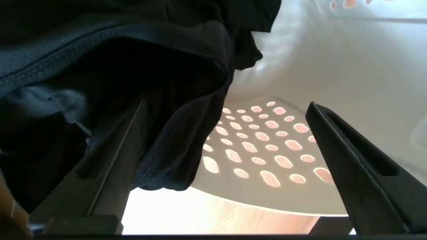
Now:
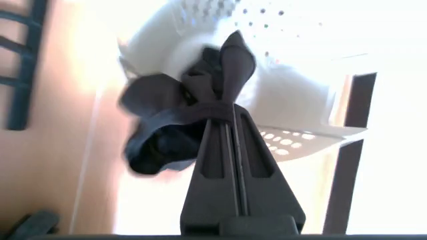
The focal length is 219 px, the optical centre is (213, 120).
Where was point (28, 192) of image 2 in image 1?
out of view
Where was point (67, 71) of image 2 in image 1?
out of view
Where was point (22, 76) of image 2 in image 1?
out of view
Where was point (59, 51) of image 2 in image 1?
out of view
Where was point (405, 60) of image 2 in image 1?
out of view
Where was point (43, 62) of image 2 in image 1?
out of view
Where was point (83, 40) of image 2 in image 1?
out of view
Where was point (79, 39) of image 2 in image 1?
out of view
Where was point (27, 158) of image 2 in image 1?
out of view
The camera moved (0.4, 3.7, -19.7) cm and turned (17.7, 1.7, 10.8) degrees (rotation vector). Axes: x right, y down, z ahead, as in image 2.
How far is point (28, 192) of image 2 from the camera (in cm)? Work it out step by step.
In image 1: out of view, so can't triangulate
Depth by eye: about 58.6 cm
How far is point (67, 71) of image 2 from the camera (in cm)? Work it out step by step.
In image 1: out of view, so can't triangulate
Depth by eye: about 60.7 cm
